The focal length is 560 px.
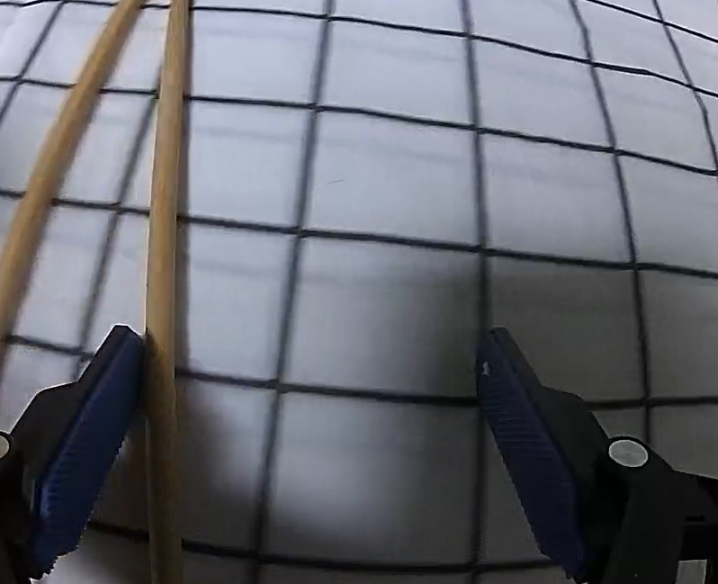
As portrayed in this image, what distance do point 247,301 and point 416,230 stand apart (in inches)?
1.81

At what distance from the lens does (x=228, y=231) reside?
134mm

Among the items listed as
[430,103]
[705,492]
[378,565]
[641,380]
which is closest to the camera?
[705,492]

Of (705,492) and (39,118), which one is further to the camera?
(39,118)

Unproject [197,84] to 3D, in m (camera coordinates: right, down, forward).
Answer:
(-0.047, -0.060, 0.148)

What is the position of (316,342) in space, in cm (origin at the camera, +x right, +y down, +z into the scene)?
(-1.0, 1.2, 12.7)

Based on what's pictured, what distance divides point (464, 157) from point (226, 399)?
9.1cm

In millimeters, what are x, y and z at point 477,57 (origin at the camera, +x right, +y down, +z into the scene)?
(40, -75, 165)

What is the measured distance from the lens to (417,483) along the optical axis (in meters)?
0.119

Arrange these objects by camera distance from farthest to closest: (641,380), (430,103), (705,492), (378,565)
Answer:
(430,103)
(641,380)
(378,565)
(705,492)

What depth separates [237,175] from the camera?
0.458ft

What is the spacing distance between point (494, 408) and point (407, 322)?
32 millimetres

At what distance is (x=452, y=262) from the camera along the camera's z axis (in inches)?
5.45

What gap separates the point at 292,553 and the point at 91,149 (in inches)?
4.54

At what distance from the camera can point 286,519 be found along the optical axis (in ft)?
0.368

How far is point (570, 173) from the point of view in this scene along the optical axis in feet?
0.503

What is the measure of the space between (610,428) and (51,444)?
12.3 cm

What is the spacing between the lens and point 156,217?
0.130m

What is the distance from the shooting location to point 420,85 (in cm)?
15.7

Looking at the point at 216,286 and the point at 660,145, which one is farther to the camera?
the point at 660,145

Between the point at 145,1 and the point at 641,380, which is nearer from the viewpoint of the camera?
the point at 641,380

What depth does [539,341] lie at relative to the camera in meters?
0.134

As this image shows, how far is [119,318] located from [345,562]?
7.6cm
